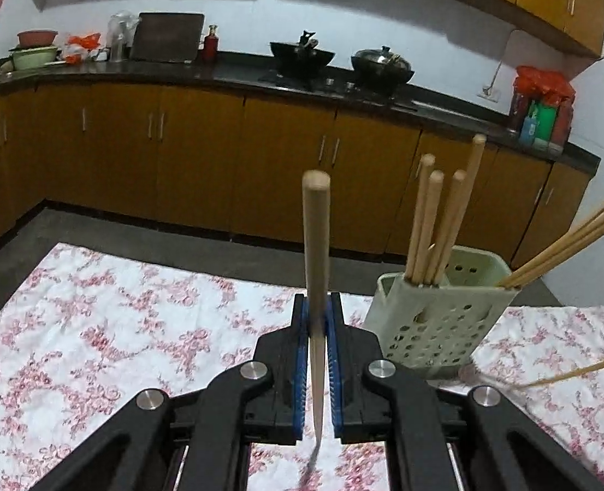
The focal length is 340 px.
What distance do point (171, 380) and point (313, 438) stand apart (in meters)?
0.143

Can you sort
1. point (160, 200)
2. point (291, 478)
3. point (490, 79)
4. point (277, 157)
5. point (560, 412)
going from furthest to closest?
point (490, 79)
point (160, 200)
point (277, 157)
point (560, 412)
point (291, 478)

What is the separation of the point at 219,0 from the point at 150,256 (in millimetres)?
1392

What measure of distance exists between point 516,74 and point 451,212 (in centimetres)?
215.1

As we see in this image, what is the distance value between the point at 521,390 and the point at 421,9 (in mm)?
1910

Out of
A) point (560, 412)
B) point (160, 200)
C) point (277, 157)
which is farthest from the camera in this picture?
point (160, 200)

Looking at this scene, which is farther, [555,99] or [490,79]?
[490,79]

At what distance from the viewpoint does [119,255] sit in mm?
1371

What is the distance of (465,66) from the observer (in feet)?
5.301

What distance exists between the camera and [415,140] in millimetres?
1324

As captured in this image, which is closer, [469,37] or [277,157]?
[277,157]

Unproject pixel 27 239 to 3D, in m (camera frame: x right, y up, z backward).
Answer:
(-1.381, -0.003, -1.277)

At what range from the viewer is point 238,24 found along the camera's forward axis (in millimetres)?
1523

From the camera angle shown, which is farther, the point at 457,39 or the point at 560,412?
the point at 457,39

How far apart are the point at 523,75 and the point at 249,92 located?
165.1 centimetres

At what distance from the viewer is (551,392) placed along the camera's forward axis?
1.064ft

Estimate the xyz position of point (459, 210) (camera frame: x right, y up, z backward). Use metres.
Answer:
(0.099, 0.021, -0.196)

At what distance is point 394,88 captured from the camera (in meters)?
1.435

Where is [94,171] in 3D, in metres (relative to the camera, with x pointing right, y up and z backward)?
(-1.019, 0.336, -1.392)

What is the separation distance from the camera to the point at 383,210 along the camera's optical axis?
4.931 ft

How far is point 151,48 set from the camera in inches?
59.38

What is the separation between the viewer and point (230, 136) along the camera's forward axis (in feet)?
4.335

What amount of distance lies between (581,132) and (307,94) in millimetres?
1708
